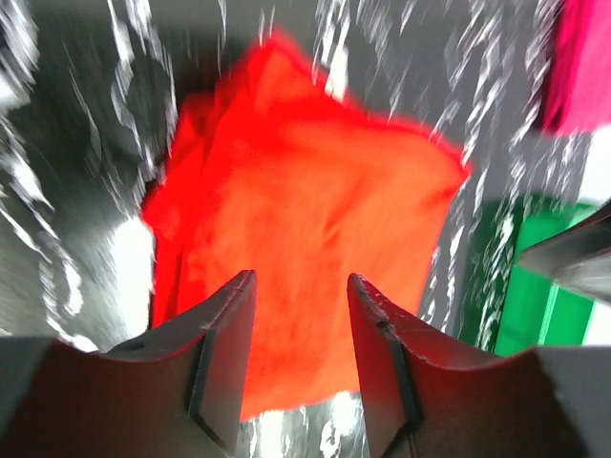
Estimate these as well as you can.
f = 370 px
> What side-to-side motion aligns the claw with the red cloth located at (x=291, y=186)? Measure in cm.
0.8 centimetres left
> Forward gap along the gripper's pointing direction between gripper tips and the red cloth located at (x=291, y=186)? Measure in cm.
8.3 centimetres
